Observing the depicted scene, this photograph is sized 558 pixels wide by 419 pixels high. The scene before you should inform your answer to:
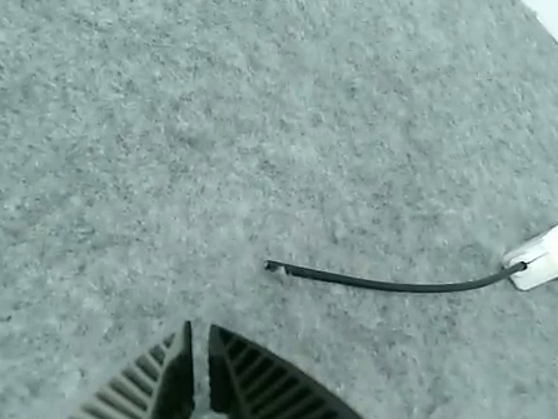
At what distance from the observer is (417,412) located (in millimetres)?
213

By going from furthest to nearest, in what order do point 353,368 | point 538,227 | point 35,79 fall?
point 538,227 → point 353,368 → point 35,79

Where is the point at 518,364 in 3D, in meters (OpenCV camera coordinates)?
(0.106, 0.069, 0.254)

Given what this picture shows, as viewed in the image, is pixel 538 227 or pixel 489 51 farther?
pixel 489 51

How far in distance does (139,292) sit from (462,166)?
183mm

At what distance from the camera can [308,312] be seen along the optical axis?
20.4cm

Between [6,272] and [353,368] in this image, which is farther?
[353,368]

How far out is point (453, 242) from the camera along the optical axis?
10.30 inches

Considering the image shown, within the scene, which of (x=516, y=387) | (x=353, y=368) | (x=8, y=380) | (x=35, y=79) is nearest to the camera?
(x=8, y=380)

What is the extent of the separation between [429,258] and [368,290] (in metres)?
0.041

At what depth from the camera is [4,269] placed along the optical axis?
0.507 ft

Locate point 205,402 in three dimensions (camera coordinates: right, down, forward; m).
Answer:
(-0.022, 0.059, 0.170)

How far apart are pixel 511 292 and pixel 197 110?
0.557ft

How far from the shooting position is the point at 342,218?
9.07 inches

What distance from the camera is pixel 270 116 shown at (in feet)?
0.756

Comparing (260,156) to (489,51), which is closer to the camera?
(260,156)

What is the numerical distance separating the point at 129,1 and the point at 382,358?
165 millimetres

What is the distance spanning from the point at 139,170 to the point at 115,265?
0.035 metres

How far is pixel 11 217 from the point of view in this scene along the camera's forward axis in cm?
16.1

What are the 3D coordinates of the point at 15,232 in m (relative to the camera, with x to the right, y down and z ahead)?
(-0.076, 0.006, 0.160)

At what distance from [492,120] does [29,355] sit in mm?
266

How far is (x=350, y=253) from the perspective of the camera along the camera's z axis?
22.5cm

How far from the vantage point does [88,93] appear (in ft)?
0.623
